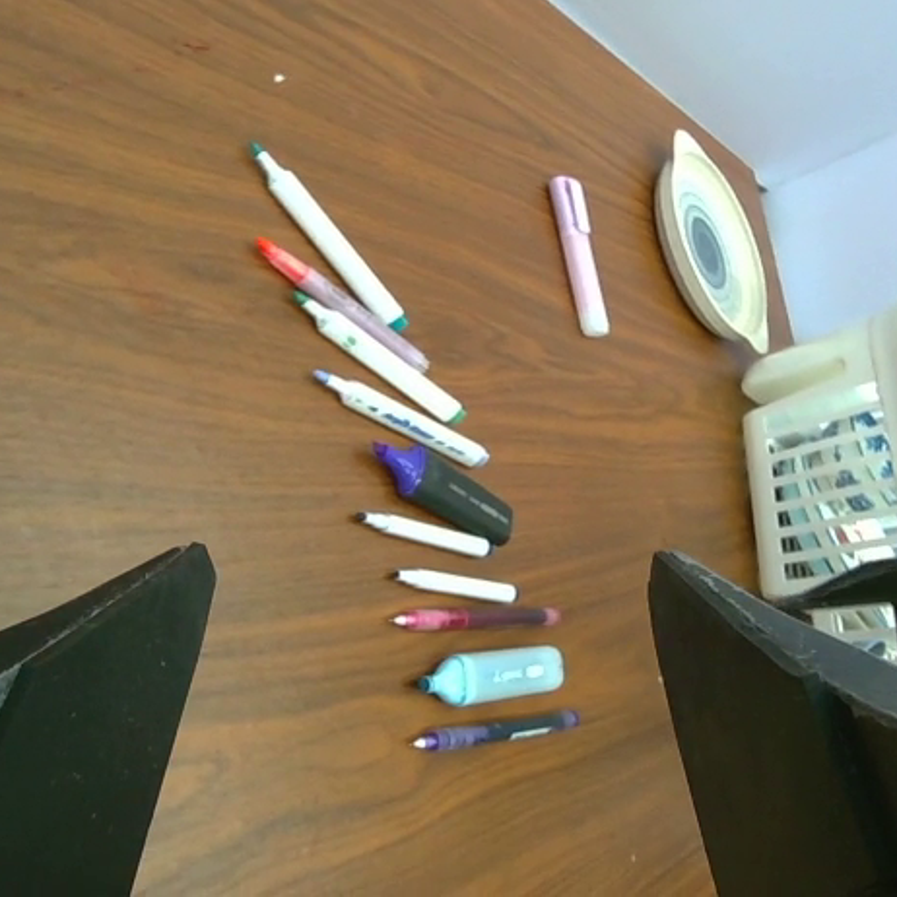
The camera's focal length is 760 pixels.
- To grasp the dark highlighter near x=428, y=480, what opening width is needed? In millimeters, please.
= 23
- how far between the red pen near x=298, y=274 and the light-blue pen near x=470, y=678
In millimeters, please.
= 204
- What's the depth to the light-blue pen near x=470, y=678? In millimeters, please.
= 356
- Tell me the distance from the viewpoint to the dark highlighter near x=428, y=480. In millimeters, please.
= 363
